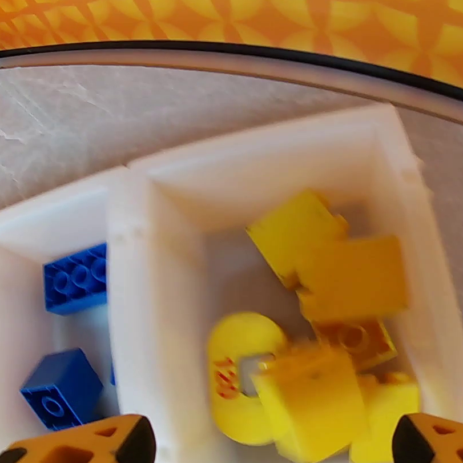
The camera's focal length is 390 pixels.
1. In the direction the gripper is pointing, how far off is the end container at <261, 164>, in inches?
Still 4 in.
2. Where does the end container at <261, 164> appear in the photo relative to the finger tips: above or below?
In the photo, the end container at <261, 164> is above the finger tips.
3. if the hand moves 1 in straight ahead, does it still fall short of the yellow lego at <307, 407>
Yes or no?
yes
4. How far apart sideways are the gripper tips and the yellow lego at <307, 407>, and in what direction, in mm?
That's 16 mm to the right.
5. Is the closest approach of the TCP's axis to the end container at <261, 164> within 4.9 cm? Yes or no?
yes
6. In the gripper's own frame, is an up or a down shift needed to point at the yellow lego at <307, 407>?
It's down.
